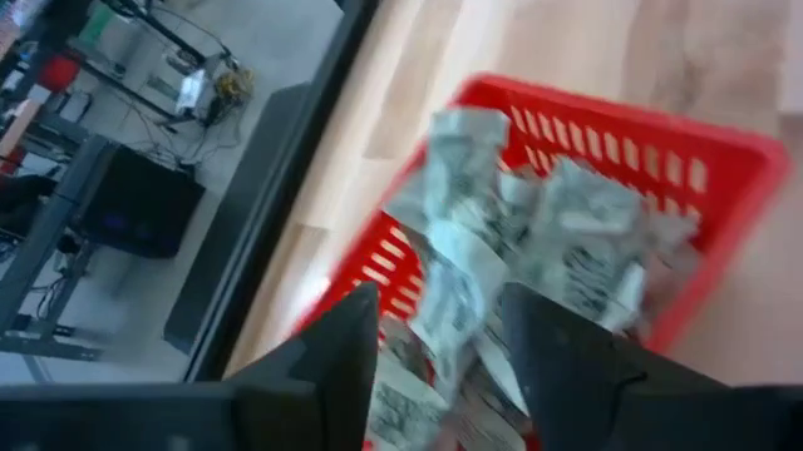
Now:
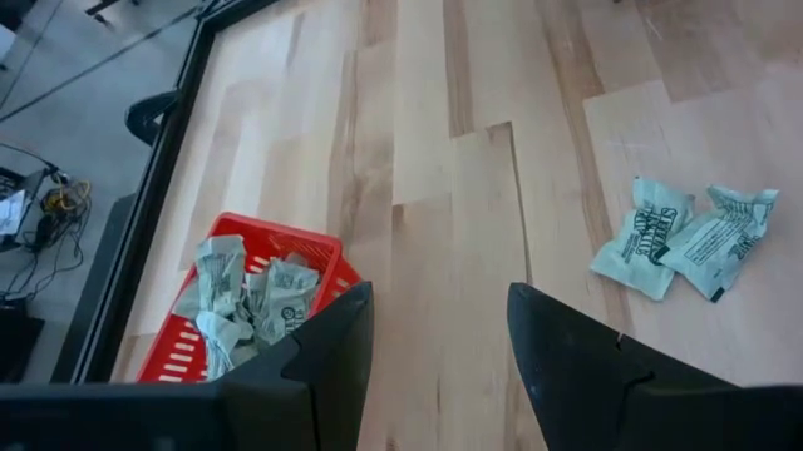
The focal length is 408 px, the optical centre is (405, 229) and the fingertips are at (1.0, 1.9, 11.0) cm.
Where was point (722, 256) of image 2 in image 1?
out of view
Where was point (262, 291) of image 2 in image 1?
[530, 210]
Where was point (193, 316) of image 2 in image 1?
[413, 221]
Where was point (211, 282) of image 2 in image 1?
[447, 178]
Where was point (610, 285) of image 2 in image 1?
out of view
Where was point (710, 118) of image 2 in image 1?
out of view
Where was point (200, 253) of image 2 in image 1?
[434, 129]
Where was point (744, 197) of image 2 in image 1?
out of view
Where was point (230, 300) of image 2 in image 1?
[476, 211]
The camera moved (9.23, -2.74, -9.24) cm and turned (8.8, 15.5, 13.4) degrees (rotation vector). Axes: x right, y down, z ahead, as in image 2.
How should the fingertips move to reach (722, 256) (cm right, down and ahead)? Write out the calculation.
Match in image 1: out of view, so can't triangulate
Estimated depth ~ 17.7 cm
Right of the camera ~ 14.0 cm
Down from the camera ~ 1.2 cm
From the fingertips = (right, down, depth) - fingertips = (14.0, 1.2, 17.7) - (1.0, 1.9, 11.0) = (13.0, -0.7, 6.7) cm
Would the fingertips close on that exact spot? no
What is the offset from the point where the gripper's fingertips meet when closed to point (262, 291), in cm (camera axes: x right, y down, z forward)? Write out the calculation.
Match in image 1: (530, 210)
Lens distortion: small
Without the rotation = (530, 210) rotated by (-8.8, -15.5, -13.4) degrees = (417, 257)
Shift in x = 417 - 262 = 155 px
Pixels from centre = 417 - 405 = 12 px
Depth = (focal length * move right - pixels from centre * move ahead) / shift = (408 * 9.23 - 12 * (-9.24)) / 155 = (3765.84 - (-110.88)) / 155 = 3876.72 / 155 = 25.0 cm
Right of the camera = (x - centre x) * depth / focal length = (262 - 405) * 25.0 / 408 = -8.8 cm
Down from the camera = (y - centre y) * depth / focal length = (291 - 229) * 25.0 / 408 = 3.8 cm
From the fingertips = (right, down, depth) - fingertips = (-8.8, 3.8, 25.0) - (1.0, 1.9, 11.0) = (-9.8, 1.9, 14.0) cm
Would the fingertips close on that exact spot? no
